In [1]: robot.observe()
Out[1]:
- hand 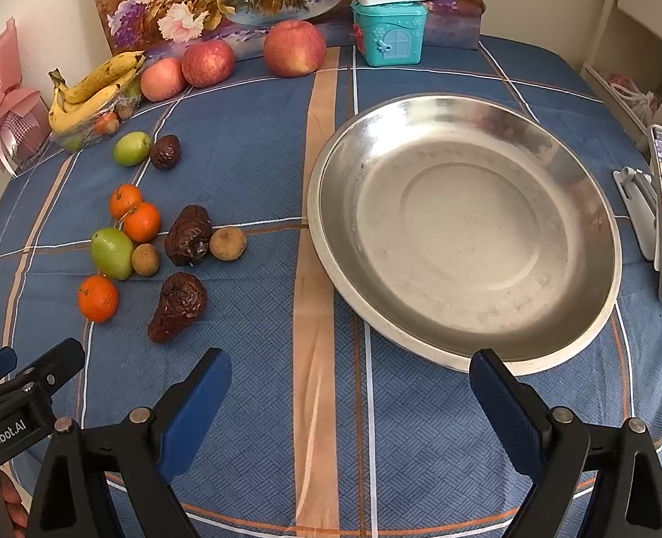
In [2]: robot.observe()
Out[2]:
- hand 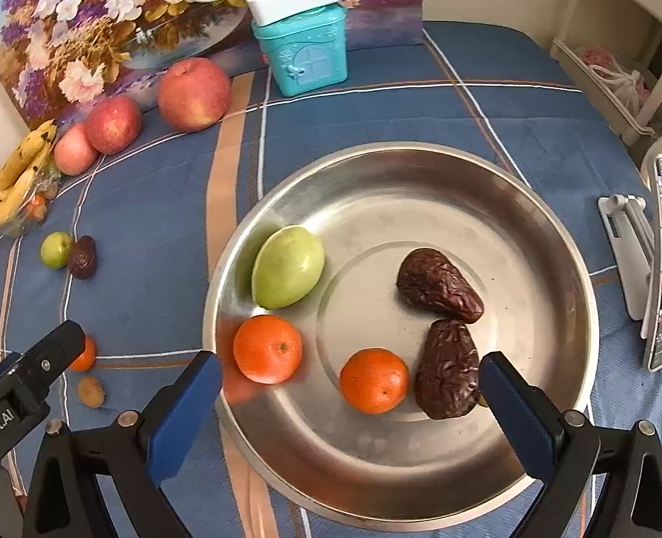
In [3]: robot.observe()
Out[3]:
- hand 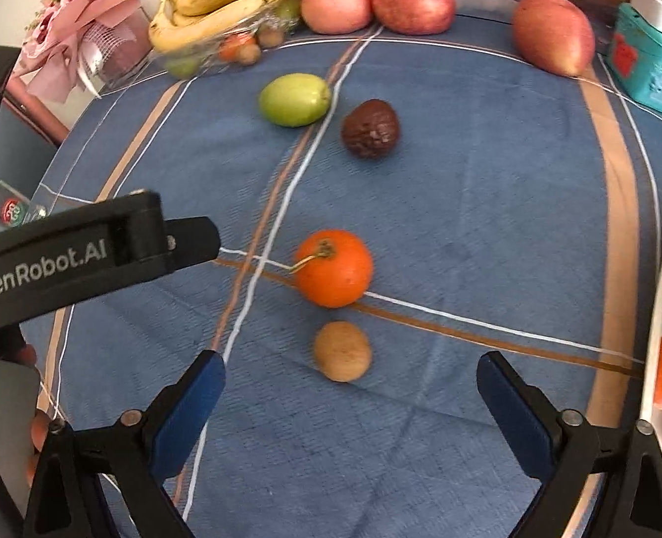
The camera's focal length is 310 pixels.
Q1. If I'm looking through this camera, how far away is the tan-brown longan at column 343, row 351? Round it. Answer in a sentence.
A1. The distance between the lens and the tan-brown longan at column 343, row 351 is 5 inches.

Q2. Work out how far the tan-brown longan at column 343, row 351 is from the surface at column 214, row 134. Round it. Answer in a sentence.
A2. The distance from the tan-brown longan at column 343, row 351 to the surface at column 214, row 134 is 8 inches.

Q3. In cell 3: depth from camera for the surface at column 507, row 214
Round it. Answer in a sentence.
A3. The camera is separated from the surface at column 507, row 214 by 5 inches.

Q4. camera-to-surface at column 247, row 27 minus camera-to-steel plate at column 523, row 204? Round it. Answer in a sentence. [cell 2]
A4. Compared with the steel plate at column 523, row 204, the surface at column 247, row 27 is farther from the lens by 3 inches.

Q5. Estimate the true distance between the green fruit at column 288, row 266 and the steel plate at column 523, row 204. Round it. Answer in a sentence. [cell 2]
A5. As the crow flies, the green fruit at column 288, row 266 to the steel plate at column 523, row 204 is 6 inches.

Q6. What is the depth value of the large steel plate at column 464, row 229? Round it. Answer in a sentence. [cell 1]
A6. The distance between the camera and the large steel plate at column 464, row 229 comes out to 8 inches.

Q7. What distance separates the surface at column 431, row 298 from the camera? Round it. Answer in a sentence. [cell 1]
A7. Relative to the camera, the surface at column 431, row 298 sits at a depth of 7 inches.

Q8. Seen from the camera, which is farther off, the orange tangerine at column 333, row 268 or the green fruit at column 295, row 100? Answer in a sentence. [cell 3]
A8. Given the orange tangerine at column 333, row 268 and the green fruit at column 295, row 100, the farther one from the lens is the green fruit.

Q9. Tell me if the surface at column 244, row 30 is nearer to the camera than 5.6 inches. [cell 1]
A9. no

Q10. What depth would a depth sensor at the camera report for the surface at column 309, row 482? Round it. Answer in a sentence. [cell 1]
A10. The photo places the surface at column 309, row 482 at a depth of 6 inches.

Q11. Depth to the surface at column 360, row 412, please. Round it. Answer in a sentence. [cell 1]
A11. From where the picture was taken, the surface at column 360, row 412 is about 6 inches away.

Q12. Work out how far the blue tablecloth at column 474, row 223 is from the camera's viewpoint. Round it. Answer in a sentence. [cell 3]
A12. The range from the camera to the blue tablecloth at column 474, row 223 is 5 inches.

